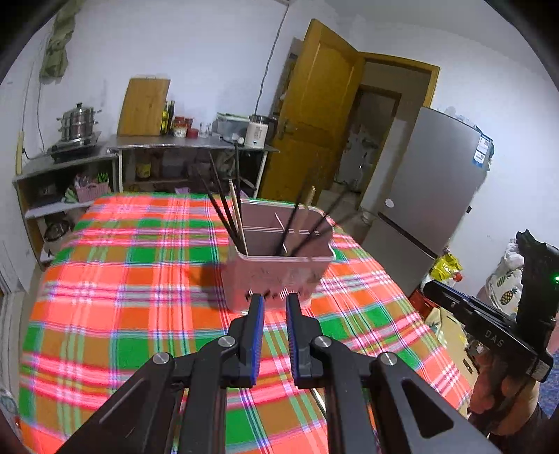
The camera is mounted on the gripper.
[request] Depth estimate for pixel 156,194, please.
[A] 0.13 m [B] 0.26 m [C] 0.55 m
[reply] [C] 0.55 m
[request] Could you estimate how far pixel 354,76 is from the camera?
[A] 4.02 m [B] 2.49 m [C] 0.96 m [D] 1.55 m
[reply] [D] 1.55 m
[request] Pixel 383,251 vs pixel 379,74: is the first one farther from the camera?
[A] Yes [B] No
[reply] [B] No
